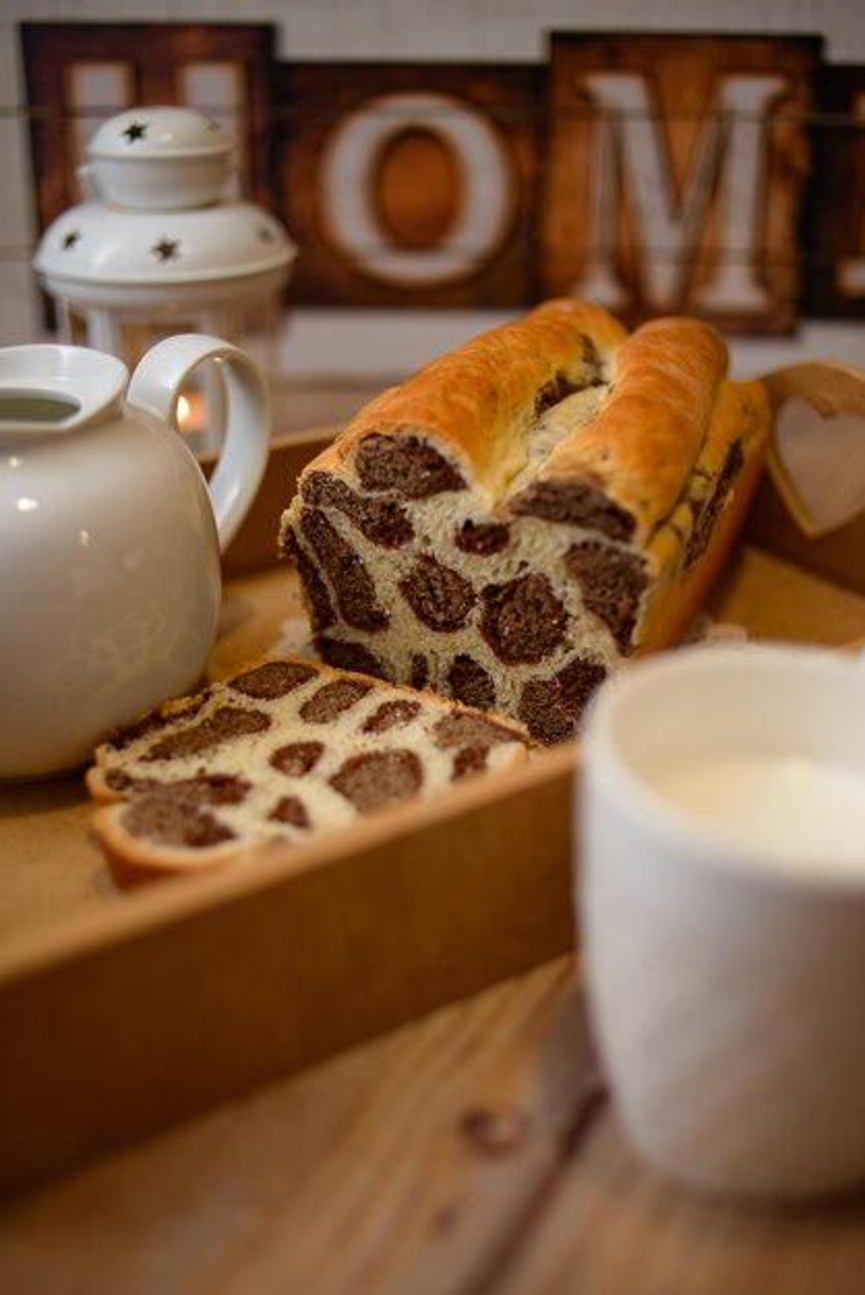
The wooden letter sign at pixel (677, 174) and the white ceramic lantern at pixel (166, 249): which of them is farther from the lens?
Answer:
wooden letter sign
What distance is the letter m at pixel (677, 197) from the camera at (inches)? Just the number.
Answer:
55
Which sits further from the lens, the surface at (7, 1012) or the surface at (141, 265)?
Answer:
surface at (141, 265)
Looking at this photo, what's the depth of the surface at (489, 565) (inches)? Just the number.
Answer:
36
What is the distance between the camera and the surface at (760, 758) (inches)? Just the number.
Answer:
28
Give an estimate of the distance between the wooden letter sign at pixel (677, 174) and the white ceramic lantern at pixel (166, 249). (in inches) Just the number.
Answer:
16
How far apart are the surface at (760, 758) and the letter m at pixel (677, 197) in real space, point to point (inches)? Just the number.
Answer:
29
